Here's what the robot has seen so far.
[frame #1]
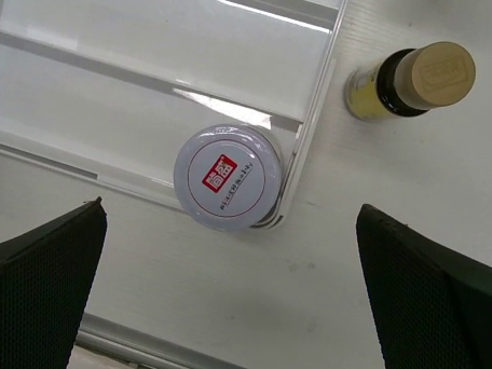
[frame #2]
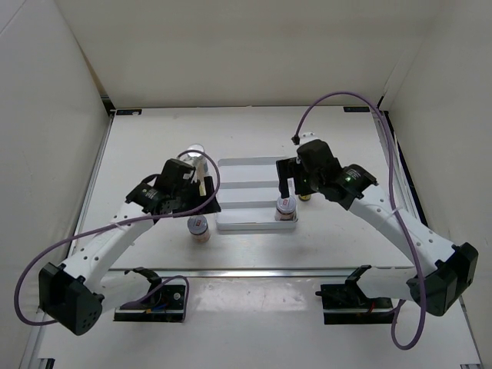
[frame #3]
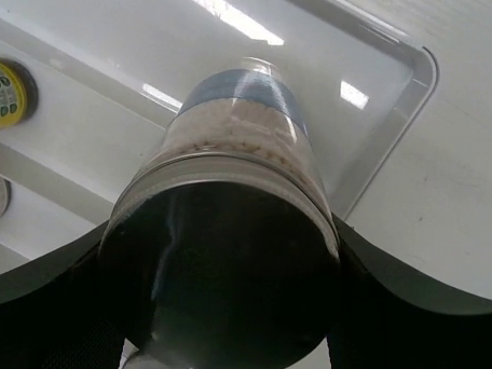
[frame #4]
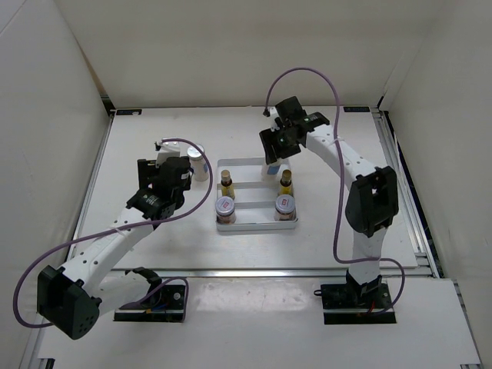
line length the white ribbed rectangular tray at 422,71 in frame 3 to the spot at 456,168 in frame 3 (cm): 7
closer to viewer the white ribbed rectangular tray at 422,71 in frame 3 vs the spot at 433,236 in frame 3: white ribbed rectangular tray at 422,71 in frame 3
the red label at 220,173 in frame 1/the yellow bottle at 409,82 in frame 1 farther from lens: red label
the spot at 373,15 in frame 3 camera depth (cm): 23
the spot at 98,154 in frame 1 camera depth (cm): 35
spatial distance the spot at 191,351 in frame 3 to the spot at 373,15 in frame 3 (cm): 21
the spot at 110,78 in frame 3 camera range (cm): 26
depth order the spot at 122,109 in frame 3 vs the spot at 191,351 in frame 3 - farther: spot at 122,109 in frame 3
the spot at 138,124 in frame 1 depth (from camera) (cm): 34
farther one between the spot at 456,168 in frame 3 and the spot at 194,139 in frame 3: spot at 456,168 in frame 3
